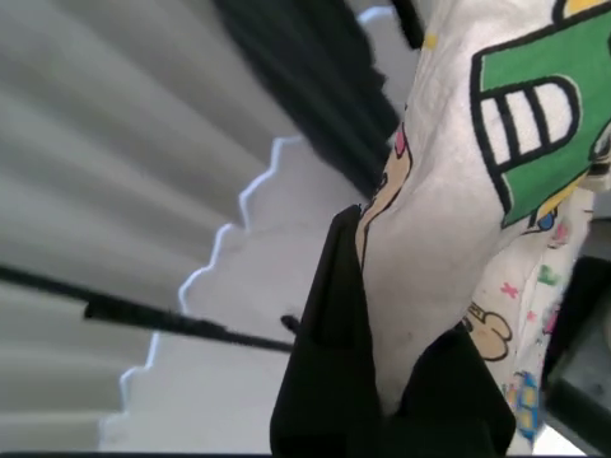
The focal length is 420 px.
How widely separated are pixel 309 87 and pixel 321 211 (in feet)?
2.872

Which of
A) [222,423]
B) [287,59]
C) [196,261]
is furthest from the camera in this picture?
[196,261]

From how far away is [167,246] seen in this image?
140.5cm

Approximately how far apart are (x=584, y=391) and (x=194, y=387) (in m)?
1.290

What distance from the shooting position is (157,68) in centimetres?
111.0

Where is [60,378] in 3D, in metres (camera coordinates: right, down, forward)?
(-0.763, 0.468, 1.319)

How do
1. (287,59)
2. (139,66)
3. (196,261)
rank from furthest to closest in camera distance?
(196,261) → (139,66) → (287,59)

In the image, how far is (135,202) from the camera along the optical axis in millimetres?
1267

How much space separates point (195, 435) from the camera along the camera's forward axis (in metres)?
1.304

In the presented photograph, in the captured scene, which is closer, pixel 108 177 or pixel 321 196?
pixel 108 177

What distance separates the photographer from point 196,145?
130.7cm

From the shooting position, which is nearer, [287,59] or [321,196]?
[287,59]

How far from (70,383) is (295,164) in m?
1.028

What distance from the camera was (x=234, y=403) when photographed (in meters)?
1.278

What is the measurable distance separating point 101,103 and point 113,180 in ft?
0.705

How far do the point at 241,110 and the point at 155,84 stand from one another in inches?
11.57

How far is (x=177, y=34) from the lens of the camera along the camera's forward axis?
110.1cm

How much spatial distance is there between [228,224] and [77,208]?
50.2 cm

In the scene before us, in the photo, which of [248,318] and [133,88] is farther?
[248,318]

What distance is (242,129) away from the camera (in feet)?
4.526

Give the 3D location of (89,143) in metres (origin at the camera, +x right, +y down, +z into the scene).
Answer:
(-0.556, -0.222, 1.095)

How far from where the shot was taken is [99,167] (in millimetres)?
1146

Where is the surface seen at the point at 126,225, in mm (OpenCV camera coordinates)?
(-539, -9, 1277)
